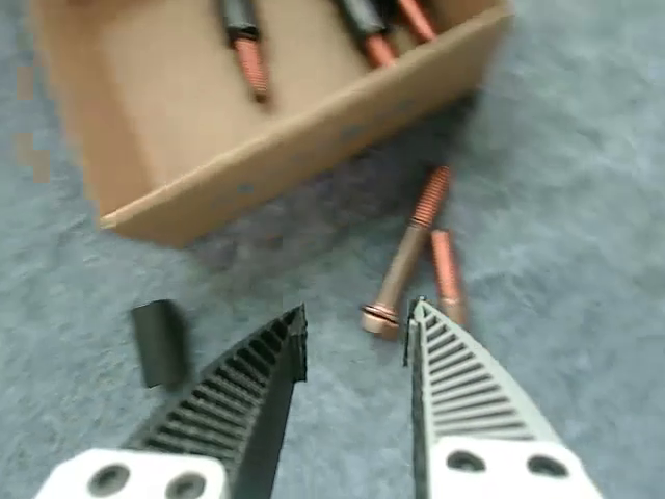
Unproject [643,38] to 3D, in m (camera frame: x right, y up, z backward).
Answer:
(0.127, 0.086, -0.190)

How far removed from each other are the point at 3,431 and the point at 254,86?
0.196 m

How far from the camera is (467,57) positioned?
16.6cm

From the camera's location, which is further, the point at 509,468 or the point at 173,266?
the point at 173,266

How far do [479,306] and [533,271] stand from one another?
0.081 feet

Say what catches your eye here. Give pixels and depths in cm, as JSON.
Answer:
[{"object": "black sleeve", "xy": [160, 340], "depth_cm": 19.4}]

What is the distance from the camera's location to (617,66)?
19.0 centimetres

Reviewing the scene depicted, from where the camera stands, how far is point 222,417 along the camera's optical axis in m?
0.090

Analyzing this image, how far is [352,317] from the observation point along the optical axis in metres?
0.196

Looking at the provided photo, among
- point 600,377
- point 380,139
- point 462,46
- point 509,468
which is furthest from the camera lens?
point 380,139

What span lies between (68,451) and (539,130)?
0.247 meters

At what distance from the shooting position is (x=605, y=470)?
172mm

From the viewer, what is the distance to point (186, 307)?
21.0 cm

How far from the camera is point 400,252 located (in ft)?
0.618

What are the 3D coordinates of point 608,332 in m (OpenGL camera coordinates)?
(0.104, -0.031, -0.177)

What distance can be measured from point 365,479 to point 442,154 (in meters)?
0.136

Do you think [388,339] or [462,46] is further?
[388,339]

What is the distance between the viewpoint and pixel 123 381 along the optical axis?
21.0 cm
